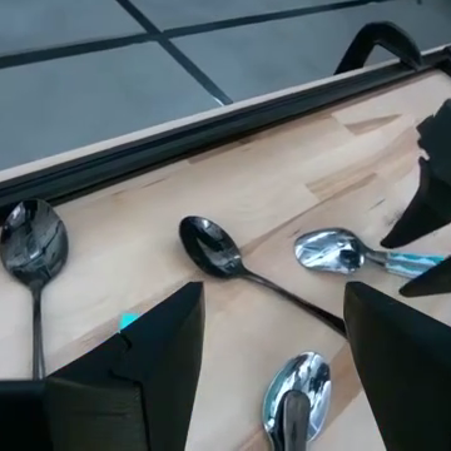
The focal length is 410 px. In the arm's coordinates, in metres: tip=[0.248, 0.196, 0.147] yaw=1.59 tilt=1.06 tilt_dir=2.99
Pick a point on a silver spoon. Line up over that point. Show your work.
Silver spoon: at (295, 383)
Going straight down, the gripper lands at: (175, 432)
Gap right in the picture ≈ 0.067 m
Gap up in the picture ≈ 0.027 m
Picture right, in the arm's axes = (cos(yaw), sin(yaw)) = (cos(1.59), sin(1.59)) = (-0.019, 1.000)
Picture up, in the arm's axes = (-sin(yaw), cos(yaw)) = (-1.000, -0.019)
Move = gap right * picture right + gap up * picture up = 0.067 * (-0.019, 1.000) + 0.027 * (-1.000, -0.019) = (-0.028, 0.066) m
Goal = tip + move = (0.248, 0.196) + (-0.028, 0.066) = (0.220, 0.262) m
Distance to move = sqrt((-0.028)^2 + 0.066^2) = 0.072 m
Lined up already (within 0.02 m)? 0.072 >= 0.02, so no
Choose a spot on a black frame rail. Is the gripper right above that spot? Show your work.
Black frame rail: at (211, 124)
Going straight down, the gripper lands at: (175, 432)
Gap right in the picture ≈ 0.005 m
Gap up in the picture ≈ 0.247 m
Picture right, in the arm's axes = (cos(yaw), sin(yaw)) = (cos(1.59), sin(1.59)) = (-0.019, 1.000)
Picture up, in the arm's axes = (-sin(yaw), cos(yaw)) = (-1.000, -0.019)
Move = gap right * picture right + gap up * picture up = 0.005 * (-0.019, 1.000) + 0.247 * (-1.000, -0.019) = (-0.247, 0.000) m
Goal = tip + move = (0.248, 0.196) + (-0.247, 0.000) = (0.001, 0.196) m
Distance to move = sqrt((-0.247)^2 + 0.000^2) = 0.247 m
Lined up (within 0.02 m)? 0.247 >= 0.02, so no
